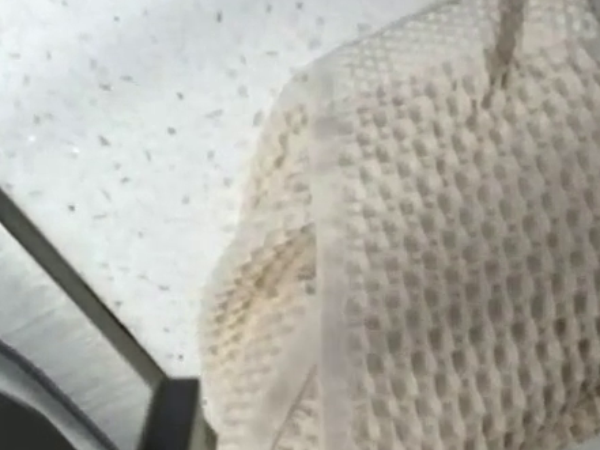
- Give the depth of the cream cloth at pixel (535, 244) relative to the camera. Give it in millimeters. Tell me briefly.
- The camera sees the cream cloth at pixel (535, 244) at a depth of 191 mm.
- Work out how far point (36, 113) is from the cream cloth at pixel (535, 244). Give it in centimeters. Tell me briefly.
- distance from point (36, 113) to the cream cloth at pixel (535, 244) is roughly 15.1 cm
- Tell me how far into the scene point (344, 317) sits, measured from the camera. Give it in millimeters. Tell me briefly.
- The distance from the camera to point (344, 317) is 197 mm.
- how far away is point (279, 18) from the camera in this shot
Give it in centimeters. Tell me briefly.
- Point (279, 18) is at a depth of 25.7 cm.
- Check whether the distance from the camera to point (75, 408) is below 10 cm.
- no
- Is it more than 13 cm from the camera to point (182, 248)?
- yes
